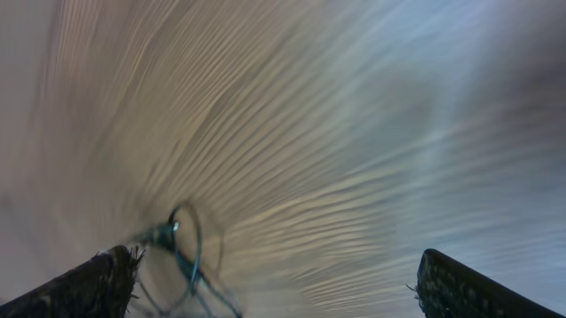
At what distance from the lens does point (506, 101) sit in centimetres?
16.1

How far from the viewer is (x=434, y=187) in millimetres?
198

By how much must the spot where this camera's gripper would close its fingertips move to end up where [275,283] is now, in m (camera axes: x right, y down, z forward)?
(-0.006, 0.109, 0.232)

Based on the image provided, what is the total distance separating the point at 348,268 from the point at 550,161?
0.17 meters

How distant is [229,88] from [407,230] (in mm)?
195

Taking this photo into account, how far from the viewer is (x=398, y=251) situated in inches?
9.04

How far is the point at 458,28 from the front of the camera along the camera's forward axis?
16.2 cm

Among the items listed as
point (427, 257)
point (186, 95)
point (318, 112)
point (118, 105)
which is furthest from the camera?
point (118, 105)

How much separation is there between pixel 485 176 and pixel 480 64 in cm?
6.8

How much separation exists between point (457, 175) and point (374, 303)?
0.14 meters

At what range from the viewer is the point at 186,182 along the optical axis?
0.36m

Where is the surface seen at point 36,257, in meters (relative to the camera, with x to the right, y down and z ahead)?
(-0.768, 0.316, 0.896)

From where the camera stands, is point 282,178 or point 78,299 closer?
point 78,299

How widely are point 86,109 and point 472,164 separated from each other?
50.1cm

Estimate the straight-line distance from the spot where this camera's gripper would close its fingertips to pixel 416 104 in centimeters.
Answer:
14.6

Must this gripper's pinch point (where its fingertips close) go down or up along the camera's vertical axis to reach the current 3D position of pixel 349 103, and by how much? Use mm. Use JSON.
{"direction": "up", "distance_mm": 74}

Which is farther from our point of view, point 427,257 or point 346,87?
point 346,87

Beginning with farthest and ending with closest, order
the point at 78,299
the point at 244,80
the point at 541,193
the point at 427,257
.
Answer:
the point at 244,80 > the point at 541,193 > the point at 427,257 > the point at 78,299

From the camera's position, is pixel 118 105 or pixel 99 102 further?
pixel 99 102

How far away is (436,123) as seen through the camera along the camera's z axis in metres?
0.18

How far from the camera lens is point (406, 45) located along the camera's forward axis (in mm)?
179

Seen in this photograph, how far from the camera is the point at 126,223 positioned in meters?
0.50

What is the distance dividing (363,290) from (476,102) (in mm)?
185

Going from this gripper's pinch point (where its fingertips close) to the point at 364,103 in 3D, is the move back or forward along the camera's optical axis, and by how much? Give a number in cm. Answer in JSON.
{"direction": "forward", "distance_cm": 11.0}

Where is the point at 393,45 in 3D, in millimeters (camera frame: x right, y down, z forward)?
(72, -72, 183)

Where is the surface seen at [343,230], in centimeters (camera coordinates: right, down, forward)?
(5.5, 6.5, 25.2)

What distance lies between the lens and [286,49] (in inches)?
8.82
